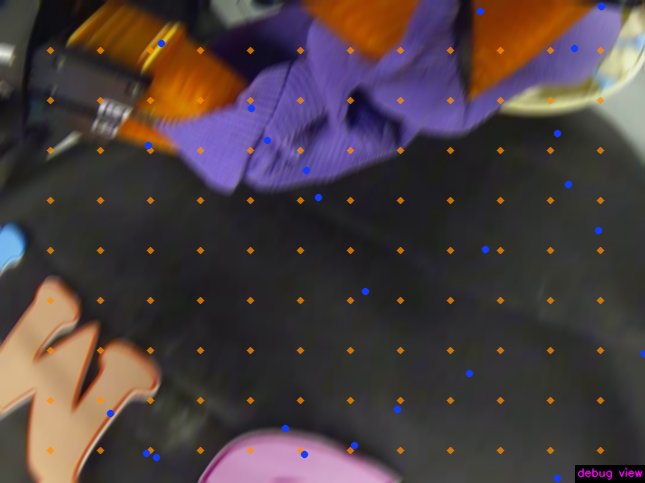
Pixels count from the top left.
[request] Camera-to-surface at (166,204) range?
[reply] 593 mm.
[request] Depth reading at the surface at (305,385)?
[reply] 400 mm.
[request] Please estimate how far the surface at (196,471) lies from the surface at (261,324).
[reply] 219 mm.
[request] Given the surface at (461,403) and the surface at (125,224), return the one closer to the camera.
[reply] The surface at (461,403).
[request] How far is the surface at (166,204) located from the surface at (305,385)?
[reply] 394 mm.
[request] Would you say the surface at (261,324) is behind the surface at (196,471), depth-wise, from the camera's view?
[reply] Yes.
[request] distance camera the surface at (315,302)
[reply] 465 mm.
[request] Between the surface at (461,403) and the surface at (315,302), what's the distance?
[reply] 221 mm.
